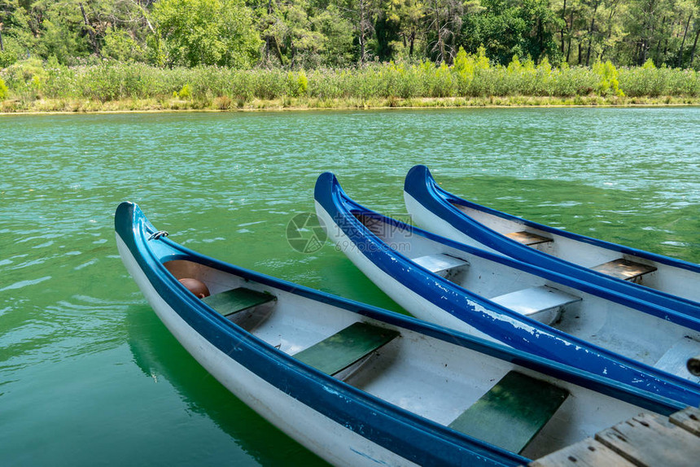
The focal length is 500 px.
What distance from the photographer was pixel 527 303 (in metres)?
4.08

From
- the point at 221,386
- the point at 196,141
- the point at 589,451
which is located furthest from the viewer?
the point at 196,141

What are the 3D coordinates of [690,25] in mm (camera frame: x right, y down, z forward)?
(38735, -23648, 56594)

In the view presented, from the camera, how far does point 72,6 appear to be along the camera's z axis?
49281mm

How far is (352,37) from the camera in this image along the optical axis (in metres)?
51.1

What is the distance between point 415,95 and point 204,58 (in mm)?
18353

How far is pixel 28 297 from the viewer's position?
5.40 m

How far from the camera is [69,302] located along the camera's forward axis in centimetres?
532

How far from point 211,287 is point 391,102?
95.1 ft

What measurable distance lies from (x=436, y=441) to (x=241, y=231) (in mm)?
5848

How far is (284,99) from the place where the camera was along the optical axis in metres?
30.8

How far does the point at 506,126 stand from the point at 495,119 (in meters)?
3.38

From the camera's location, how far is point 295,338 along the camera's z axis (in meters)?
4.03

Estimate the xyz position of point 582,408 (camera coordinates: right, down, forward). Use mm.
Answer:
(1212, 915, 2596)

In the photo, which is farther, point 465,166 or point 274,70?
point 274,70

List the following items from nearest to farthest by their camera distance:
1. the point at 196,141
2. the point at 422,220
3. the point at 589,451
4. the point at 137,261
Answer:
the point at 589,451
the point at 137,261
the point at 422,220
the point at 196,141

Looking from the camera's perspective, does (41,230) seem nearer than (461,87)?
Yes

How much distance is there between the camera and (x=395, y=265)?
4719mm

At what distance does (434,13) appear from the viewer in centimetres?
5038

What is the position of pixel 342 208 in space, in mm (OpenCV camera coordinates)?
(-93, -300, 6008)

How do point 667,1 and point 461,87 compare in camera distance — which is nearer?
point 461,87

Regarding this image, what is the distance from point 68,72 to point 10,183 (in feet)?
74.7

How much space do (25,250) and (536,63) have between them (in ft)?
180
